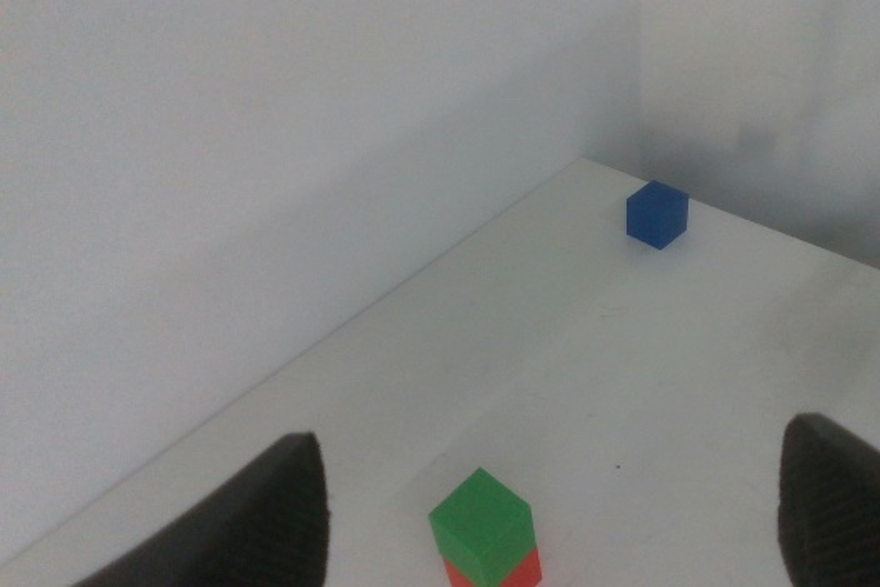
To grasp the green cube, the jaws have to slide left.
Along the tool axis, the green cube sits beyond the tool tip by 31 cm.
